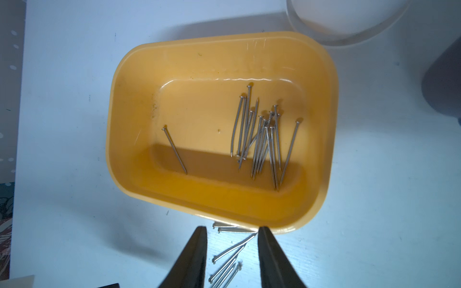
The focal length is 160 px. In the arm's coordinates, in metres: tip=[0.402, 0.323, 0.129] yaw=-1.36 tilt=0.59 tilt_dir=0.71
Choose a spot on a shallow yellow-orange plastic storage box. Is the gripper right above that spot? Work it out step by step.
Shallow yellow-orange plastic storage box: pixel (180, 83)
Spot straight below the gripper: (259, 189)
Offset right in the image ≈ -0.115 m
Offset up in the image ≈ 0.137 m
Image right, in the arm's axes = (cos(yaw), sin(yaw)) = (cos(-1.36), sin(-1.36)) = (0.209, -0.978)
Image up, in the arm's axes = (-sin(yaw), cos(yaw)) = (0.978, 0.209)
Move = offset right × image right + offset up × image up = -0.115 × (0.209, -0.978) + 0.137 × (0.978, 0.209) = (0.110, 0.141) m
Target = tip + move = (0.402, 0.323) + (0.110, 0.141) = (0.512, 0.464) m
Distance to move = √(0.110² + 0.141²) = 0.179 m
Lined up (within 0.02 m)? 0.179 ≥ 0.02, so no
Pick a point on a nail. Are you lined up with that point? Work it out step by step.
Nail: pixel (164, 128)
Spot straight below the gripper: (259, 189)
Offset right in the image ≈ -0.141 m
Offset up in the image ≈ 0.075 m
Image right, in the arm's axes = (cos(yaw), sin(yaw)) = (cos(-1.36), sin(-1.36)) = (0.209, -0.978)
Image up, in the arm's axes = (-sin(yaw), cos(yaw)) = (0.978, 0.209)
Move = offset right × image right + offset up × image up = -0.141 × (0.209, -0.978) + 0.075 × (0.978, 0.209) = (0.044, 0.154) m
Target = tip + move = (0.402, 0.323) + (0.044, 0.154) = (0.446, 0.477) m
Distance to move = √(0.044² + 0.154²) = 0.160 m
Lined up (within 0.02 m)? 0.160 ≥ 0.02, so no
